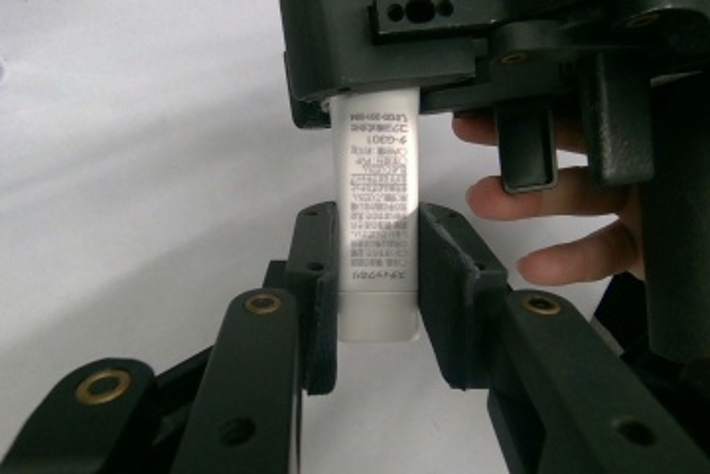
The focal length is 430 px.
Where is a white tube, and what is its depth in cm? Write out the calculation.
Pixel: (379, 226)
Edges: (339, 217), (417, 213)
Size in the image = √((417 − 339)² + (217 − 213)²) = 78 px
Actual size ≈ 1.8 cm
Distance from the camera = focal length × actual size / size in the image = 430 × 1.8 / 78 = 9.9 cm
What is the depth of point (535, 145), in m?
0.144
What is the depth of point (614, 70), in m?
0.102
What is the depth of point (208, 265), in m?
0.152
